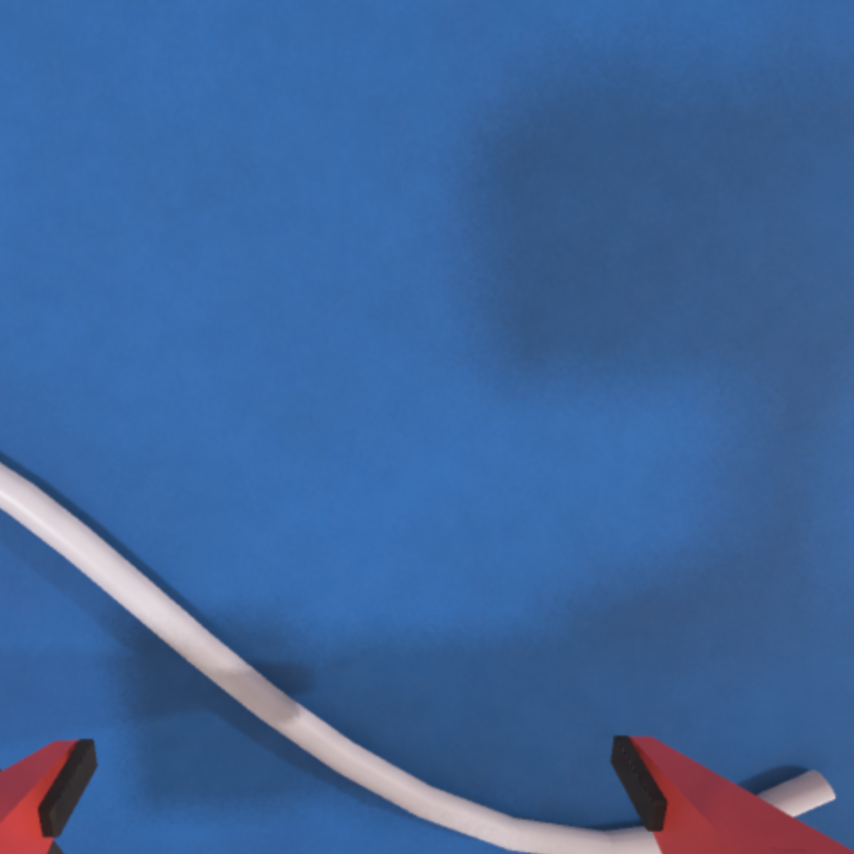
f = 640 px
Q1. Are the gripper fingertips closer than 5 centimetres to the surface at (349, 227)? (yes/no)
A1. no

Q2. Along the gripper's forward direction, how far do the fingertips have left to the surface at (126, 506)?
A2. Still 21 millimetres.

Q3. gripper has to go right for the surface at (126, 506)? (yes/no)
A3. no

